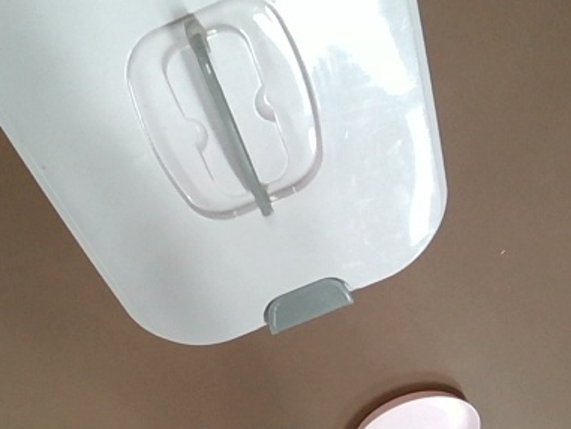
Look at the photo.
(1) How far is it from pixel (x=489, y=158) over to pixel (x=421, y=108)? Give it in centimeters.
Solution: 24.8 cm
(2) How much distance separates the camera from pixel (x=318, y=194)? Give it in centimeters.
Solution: The camera is 37.9 cm from pixel (x=318, y=194).
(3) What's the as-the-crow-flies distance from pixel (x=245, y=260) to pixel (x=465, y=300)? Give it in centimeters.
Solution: approx 38.0 cm
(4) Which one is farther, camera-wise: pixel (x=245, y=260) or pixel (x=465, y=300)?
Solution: My answer is pixel (x=465, y=300).
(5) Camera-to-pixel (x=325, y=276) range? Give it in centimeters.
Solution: 41.3 cm, roughly.
